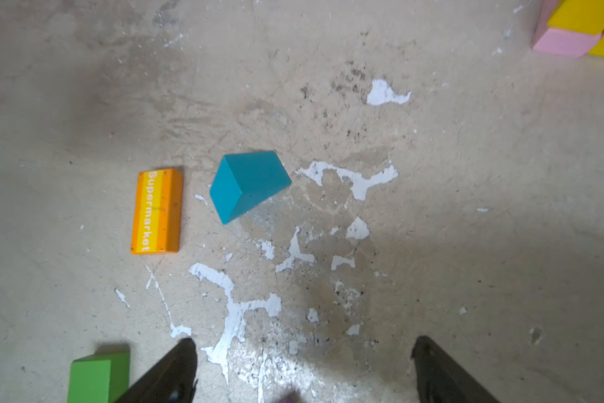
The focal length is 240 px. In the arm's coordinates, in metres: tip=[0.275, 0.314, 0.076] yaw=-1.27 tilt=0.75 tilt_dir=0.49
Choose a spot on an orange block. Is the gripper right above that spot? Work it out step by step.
Orange block: at (157, 211)
Spot straight below the gripper: (318, 326)
Offset right in the picture ≈ -0.112 m
Offset up in the picture ≈ 0.071 m
Picture right, in the arm's axes = (cos(yaw), sin(yaw)) = (cos(-1.27), sin(-1.27)) = (0.296, -0.955)
Picture up, in the arm's axes = (-sin(yaw), cos(yaw)) = (0.955, 0.296)
Move = offset right * picture right + offset up * picture up = -0.112 * (0.296, -0.955) + 0.071 * (0.955, 0.296) = (0.035, 0.128) m
New position = tip + move = (0.275, 0.314) + (0.035, 0.128) = (0.310, 0.442) m
Distance to move = sqrt(0.035^2 + 0.128^2) = 0.133 m
Lined up (within 0.02 m)? 0.133 >= 0.02, so no
